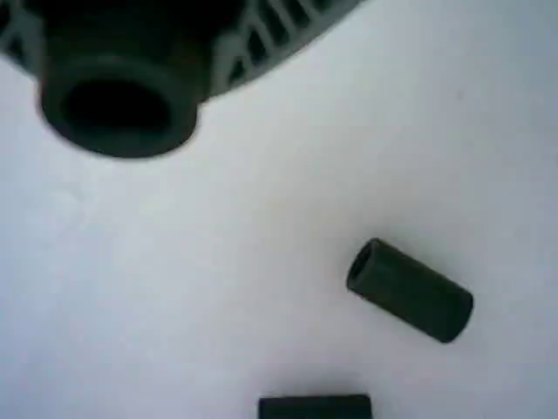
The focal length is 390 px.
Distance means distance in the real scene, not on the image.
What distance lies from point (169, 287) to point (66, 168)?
111 millimetres

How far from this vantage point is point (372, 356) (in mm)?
260

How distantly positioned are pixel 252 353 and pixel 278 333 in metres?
0.021

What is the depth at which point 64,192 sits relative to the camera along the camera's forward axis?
269 mm

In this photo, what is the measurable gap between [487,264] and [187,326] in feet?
0.712

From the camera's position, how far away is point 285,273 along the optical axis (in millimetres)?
269

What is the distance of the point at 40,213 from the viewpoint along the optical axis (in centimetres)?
26.3

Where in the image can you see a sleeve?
(118, 108)

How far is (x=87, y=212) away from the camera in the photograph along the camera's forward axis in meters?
0.267

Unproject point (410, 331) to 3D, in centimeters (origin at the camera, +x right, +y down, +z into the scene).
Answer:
(8.3, 8.2, 26.8)

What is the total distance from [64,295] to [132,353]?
57 mm

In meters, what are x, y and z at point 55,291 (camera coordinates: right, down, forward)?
(-0.148, 0.051, 0.249)

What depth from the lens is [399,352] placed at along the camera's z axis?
0.263m

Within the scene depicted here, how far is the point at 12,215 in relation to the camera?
26.0 centimetres

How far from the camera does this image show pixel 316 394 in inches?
9.79
